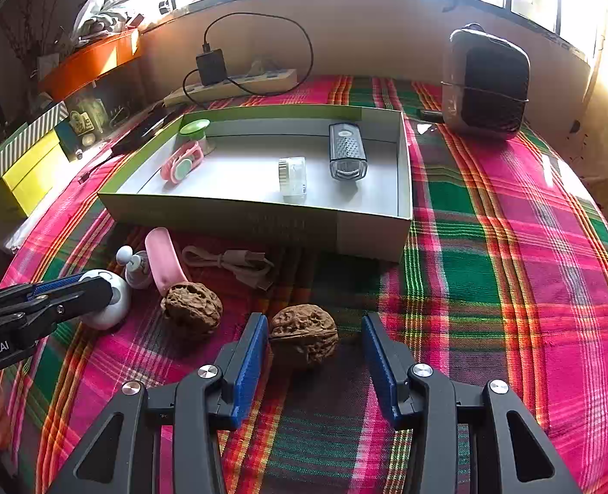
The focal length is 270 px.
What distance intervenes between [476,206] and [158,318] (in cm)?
23.5

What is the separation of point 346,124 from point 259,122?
92 mm

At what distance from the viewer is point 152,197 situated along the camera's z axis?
15.7cm

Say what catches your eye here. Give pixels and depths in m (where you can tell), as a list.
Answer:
- pink gadget (182,163): 0.217 m
- power strip (231,82): 0.386 m
- coiled cable (236,263)
- black light (347,149): 0.186 m
- open green-grey box (227,217): 0.153 m
- pink case (165,258): 0.136 m

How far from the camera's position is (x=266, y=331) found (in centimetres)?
11.4

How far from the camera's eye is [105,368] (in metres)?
0.12

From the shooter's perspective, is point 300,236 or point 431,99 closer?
point 300,236

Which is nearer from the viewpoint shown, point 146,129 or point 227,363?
point 227,363

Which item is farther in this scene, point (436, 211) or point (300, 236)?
point (436, 211)

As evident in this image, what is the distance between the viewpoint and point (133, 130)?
33.9 cm

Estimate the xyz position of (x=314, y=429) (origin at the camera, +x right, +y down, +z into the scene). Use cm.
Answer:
(0.4, 7.9, 9.5)

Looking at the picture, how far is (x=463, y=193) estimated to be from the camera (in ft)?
0.60

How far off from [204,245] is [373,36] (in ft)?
1.57

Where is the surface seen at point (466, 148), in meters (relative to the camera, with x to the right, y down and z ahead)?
(0.175, -0.108, 0.234)

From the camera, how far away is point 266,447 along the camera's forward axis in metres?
0.09

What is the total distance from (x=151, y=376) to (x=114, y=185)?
17.1 centimetres

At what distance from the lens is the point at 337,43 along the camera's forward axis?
0.39 meters

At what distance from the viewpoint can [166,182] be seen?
0.23 m
